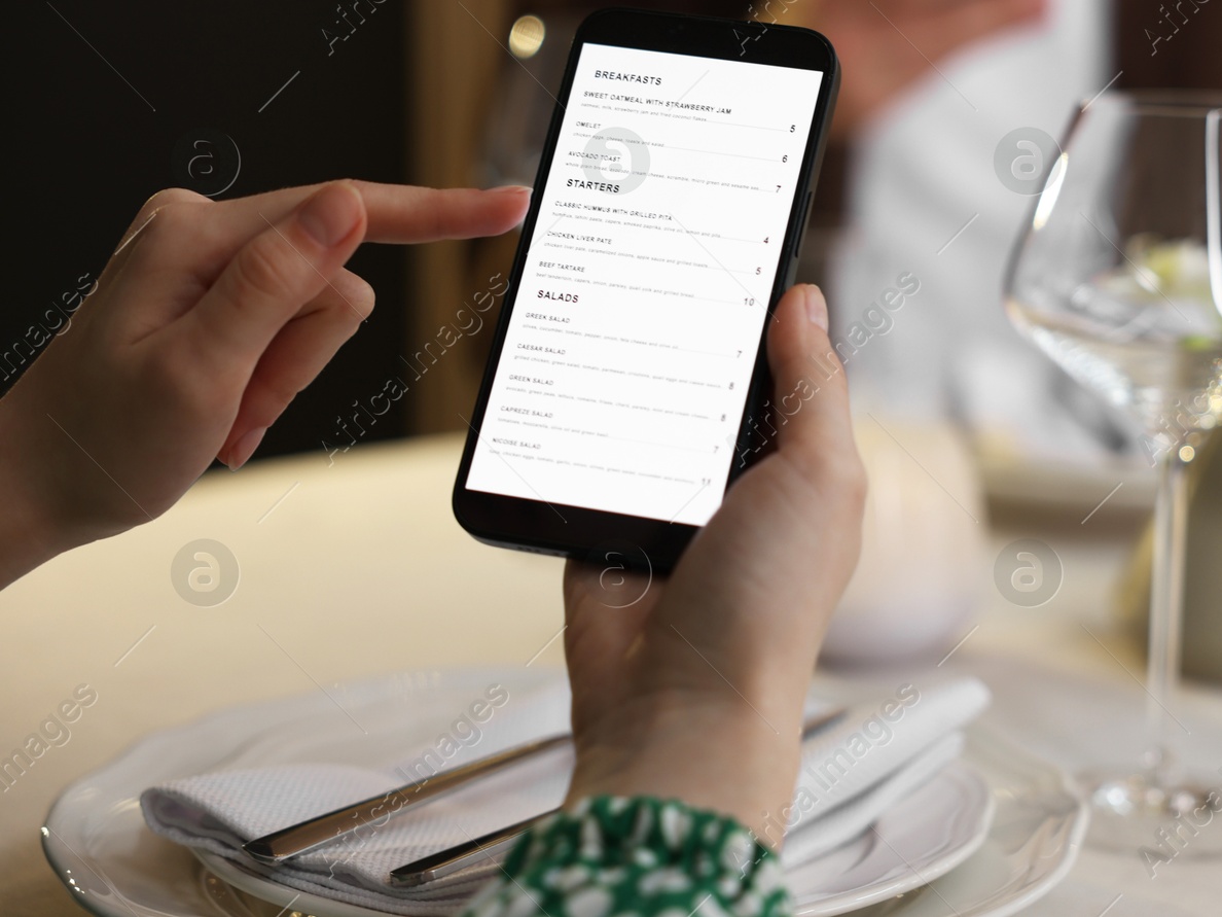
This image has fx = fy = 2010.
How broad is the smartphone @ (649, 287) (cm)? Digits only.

6.7

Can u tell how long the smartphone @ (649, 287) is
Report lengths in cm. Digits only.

14.5

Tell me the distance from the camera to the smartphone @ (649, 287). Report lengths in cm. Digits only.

52.1

